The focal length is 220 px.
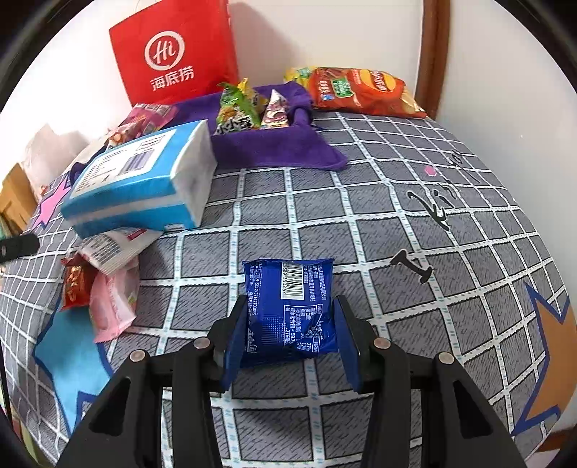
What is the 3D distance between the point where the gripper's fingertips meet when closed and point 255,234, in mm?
58

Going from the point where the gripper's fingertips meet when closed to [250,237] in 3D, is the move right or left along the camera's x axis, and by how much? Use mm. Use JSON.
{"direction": "left", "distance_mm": 31}

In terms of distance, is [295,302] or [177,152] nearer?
[295,302]

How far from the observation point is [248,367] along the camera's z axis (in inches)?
3.89

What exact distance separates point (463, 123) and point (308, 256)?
0.525 meters

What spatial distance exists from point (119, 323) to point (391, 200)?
219 mm

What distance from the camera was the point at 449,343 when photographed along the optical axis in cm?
9.6

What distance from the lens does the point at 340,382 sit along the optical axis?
0.304ft

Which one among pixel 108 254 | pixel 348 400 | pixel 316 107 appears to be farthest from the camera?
pixel 316 107

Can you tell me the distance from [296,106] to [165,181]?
7.18 inches

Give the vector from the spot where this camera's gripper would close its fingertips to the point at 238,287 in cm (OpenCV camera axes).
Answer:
(-3.5, -1.1, 0.3)

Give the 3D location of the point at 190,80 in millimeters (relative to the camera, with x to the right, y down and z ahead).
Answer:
(-190, -304, 293)

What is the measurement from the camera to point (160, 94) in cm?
30.1

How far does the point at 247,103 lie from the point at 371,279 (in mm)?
221

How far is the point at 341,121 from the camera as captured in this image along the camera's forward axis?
0.882 feet

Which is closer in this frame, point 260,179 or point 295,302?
point 295,302

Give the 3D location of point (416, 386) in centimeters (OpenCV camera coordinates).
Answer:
(4.5, 5.2, 6.0)

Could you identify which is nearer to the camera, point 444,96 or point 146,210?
point 146,210

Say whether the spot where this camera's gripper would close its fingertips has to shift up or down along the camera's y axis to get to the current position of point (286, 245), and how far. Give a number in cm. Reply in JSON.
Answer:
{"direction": "up", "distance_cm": 3.6}

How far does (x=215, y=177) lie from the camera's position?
203 mm

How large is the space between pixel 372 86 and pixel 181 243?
1.154ft

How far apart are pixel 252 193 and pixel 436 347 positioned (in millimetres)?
179

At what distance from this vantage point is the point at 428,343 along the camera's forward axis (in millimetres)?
99

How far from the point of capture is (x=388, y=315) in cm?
11.3

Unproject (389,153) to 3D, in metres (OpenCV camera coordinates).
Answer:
(0.108, -0.102, 0.216)

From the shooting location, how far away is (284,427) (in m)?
0.081

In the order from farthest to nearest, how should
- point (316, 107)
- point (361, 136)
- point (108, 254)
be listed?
point (316, 107) > point (361, 136) > point (108, 254)
